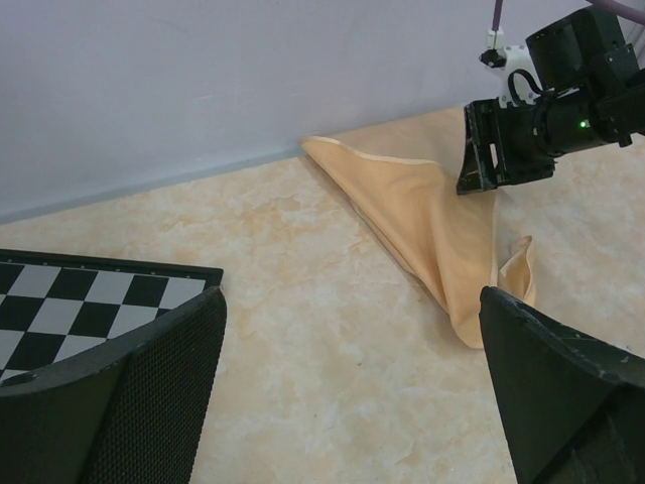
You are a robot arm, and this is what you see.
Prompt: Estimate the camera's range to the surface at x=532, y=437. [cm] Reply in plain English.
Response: From the lens, the surface at x=532, y=437 is about 10.1 cm away.

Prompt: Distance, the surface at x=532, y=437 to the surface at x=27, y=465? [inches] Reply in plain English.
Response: The Euclidean distance from the surface at x=532, y=437 to the surface at x=27, y=465 measures 4.0 in.

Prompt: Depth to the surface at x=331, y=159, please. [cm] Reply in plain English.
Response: The surface at x=331, y=159 sits 56.5 cm from the camera.

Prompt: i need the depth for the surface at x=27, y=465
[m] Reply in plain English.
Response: Along the camera's viewing axis, the surface at x=27, y=465 is 0.063 m out.

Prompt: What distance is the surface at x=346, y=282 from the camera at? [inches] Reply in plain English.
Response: Along the camera's viewing axis, the surface at x=346, y=282 is 18.8 in out.

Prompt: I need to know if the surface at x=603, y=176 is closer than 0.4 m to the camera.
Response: no

